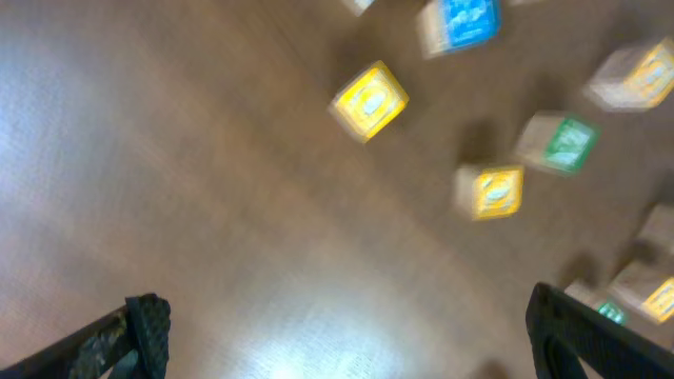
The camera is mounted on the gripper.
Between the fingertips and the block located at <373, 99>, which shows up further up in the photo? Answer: The block located at <373, 99>.
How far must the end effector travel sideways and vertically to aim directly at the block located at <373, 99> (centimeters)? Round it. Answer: Right 2 centimetres and up 3 centimetres.
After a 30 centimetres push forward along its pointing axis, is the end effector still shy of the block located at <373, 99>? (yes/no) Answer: No.
